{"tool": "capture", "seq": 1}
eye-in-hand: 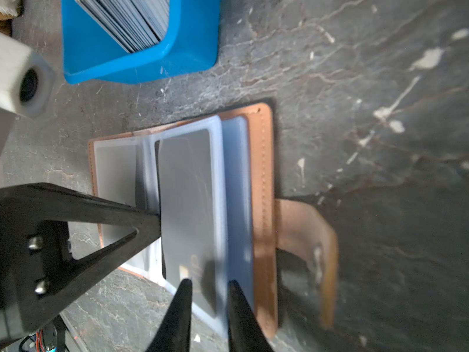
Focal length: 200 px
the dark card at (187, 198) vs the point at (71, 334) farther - The point at (71, 334)
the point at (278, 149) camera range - 0.094 metres
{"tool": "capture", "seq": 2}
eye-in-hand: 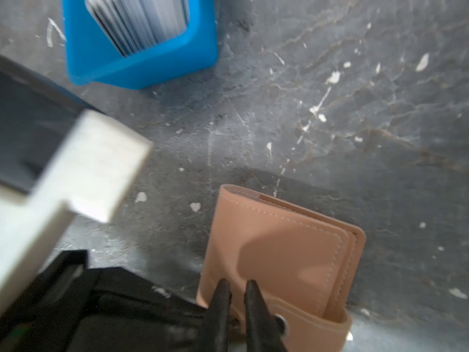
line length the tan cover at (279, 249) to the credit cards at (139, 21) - 0.142 metres
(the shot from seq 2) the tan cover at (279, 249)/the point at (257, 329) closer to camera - The point at (257, 329)
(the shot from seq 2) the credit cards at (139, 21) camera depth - 0.114 metres
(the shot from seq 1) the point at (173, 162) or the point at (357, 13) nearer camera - The point at (357, 13)
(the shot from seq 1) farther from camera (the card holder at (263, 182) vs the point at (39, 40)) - The point at (39, 40)
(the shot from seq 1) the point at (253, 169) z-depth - 0.095 metres
